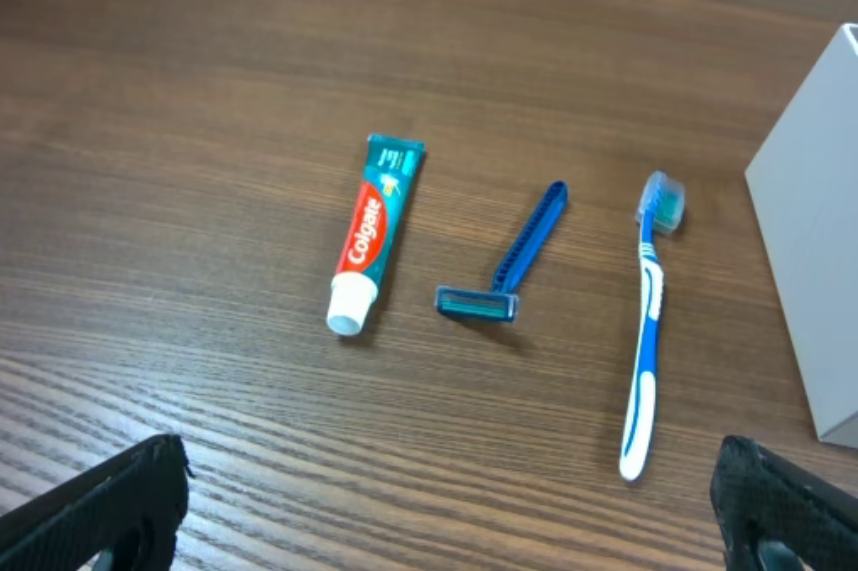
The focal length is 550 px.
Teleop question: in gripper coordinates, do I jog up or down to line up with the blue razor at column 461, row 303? The gripper should go down.
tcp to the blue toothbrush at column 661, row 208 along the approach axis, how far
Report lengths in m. 0.226 metres in the pointing direction.
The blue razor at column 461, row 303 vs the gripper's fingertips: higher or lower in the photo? In the photo, the blue razor at column 461, row 303 appears higher than the gripper's fingertips.
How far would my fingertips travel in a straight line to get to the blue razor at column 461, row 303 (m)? 0.166 metres away.
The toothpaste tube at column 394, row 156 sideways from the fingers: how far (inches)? Roughly 1.4 inches left.
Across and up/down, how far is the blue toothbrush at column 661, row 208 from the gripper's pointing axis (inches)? It's 4.7 inches right and 1.4 inches down.
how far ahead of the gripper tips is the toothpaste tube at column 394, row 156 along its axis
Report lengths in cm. 24.6 centimetres more.
